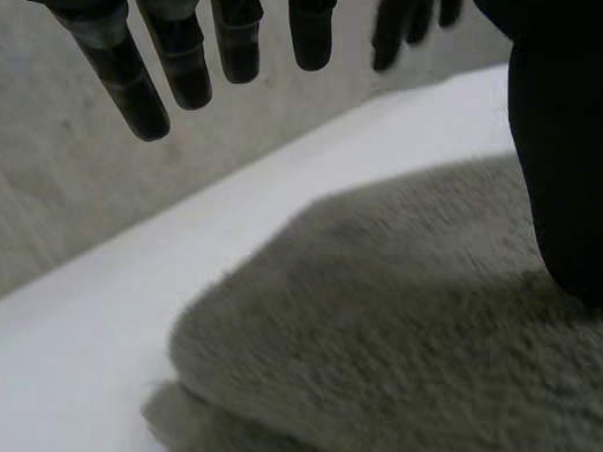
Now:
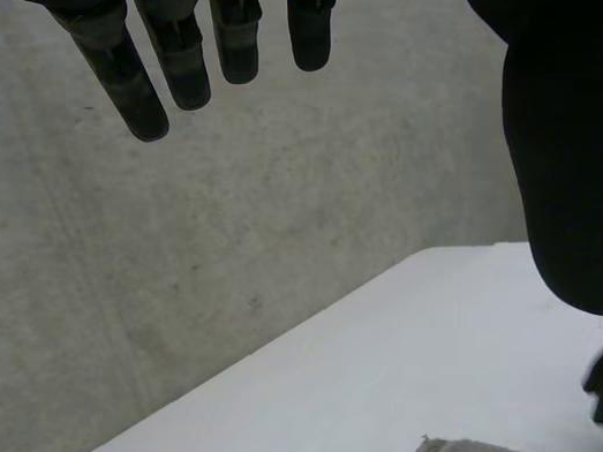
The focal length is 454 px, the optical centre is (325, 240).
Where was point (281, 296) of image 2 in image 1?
[204, 142]
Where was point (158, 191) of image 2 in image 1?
[21, 1]
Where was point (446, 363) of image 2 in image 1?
[370, 173]
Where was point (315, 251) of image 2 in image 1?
[242, 92]
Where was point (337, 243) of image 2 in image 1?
[270, 84]
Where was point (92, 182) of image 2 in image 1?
out of view
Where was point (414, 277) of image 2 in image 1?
[359, 118]
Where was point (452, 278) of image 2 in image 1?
[398, 111]
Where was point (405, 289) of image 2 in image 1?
[346, 128]
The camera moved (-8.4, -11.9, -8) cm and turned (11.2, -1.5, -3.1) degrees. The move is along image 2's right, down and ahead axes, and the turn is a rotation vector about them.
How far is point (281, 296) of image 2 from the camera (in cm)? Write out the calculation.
Match in image 1: (204, 142)
Lens distortion: small
With the camera's turn undone = (204, 142) rotated by (-11.2, 1.5, 3.1) degrees = (222, 227)
Disparity in y = 227 - 296 = -69 px
Pixels from centre = 227 - 240 = -13 px
Depth = (focal length × move down - pixels from centre × move ahead) / disparity = (454 × (-11.9) - (-13) × (-8)) / (-69) = (-5402.6 - 104) / (-69) = -5506.6 / (-69) = 79.8 cm
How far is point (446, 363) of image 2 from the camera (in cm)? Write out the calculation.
Match in image 1: (370, 173)
Lens distortion: small
With the camera's turn undone = (370, 173) rotated by (-11.2, 1.5, 3.1) degrees = (383, 265)
Disparity in y = 265 - 363 = -98 px
Pixels from centre = 265 - 240 = 25 px
Depth = (focal length × move down - pixels from centre × move ahead) / disparity = (454 × (-11.9) - 25 × (-8)) / (-98) = (-5402.6 - (-200)) / (-98) = -5202.6 / (-98) = 53.1 cm
